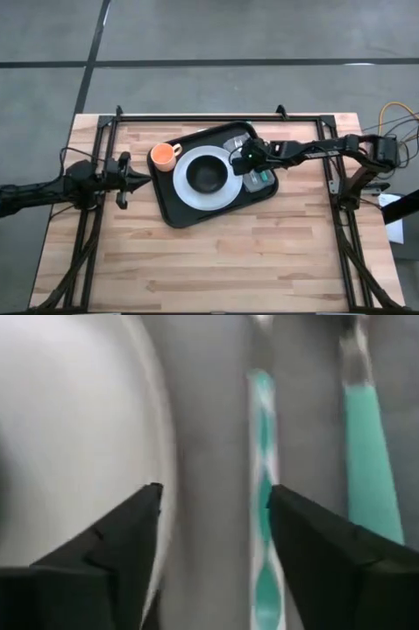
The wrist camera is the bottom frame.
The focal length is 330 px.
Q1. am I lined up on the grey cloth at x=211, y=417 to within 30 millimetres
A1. Yes

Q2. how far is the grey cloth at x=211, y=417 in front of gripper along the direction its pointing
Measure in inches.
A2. 1.7

